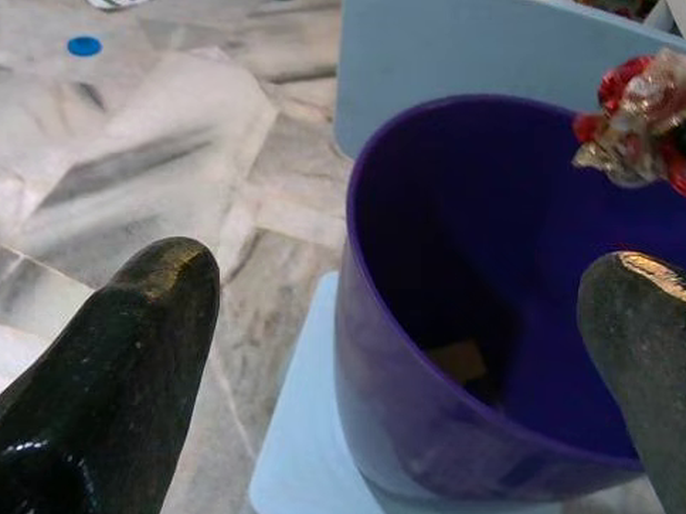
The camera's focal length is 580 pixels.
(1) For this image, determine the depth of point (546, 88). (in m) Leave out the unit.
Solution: 0.492
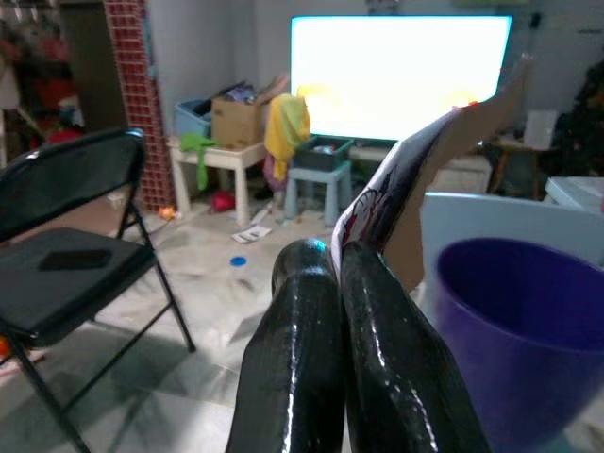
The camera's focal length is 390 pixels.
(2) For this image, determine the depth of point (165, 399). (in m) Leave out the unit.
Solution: 1.060
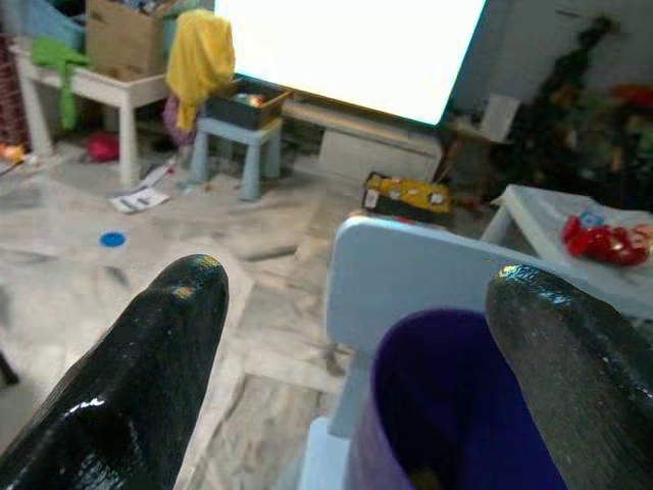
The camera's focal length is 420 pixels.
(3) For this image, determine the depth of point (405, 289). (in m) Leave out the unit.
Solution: 0.558
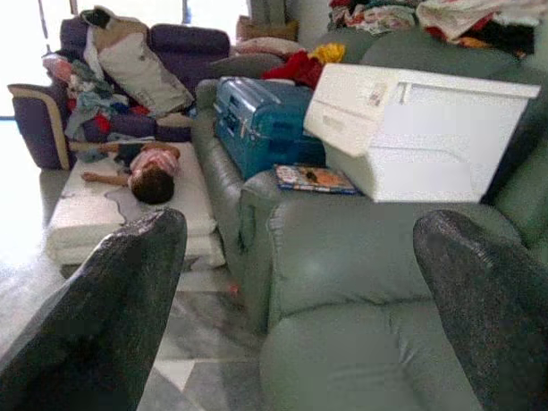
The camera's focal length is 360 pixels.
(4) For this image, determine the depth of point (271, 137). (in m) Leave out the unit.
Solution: 1.053
